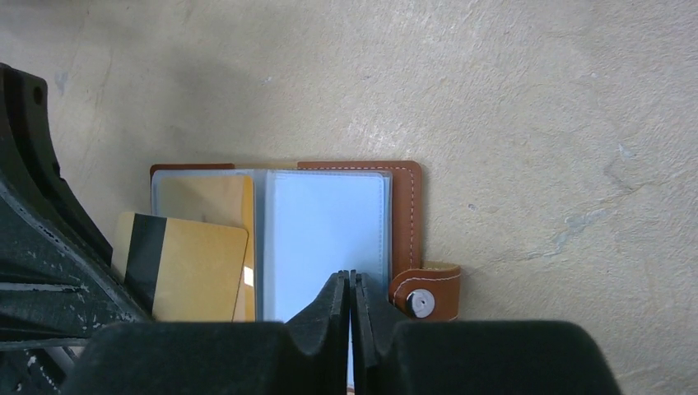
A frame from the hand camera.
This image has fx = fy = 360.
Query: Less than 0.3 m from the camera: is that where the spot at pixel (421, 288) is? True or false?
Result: true
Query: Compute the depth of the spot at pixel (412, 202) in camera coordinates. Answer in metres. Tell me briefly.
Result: Somewhere near 0.147 m.
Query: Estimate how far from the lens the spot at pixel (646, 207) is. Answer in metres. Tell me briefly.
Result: It's about 0.117 m away.
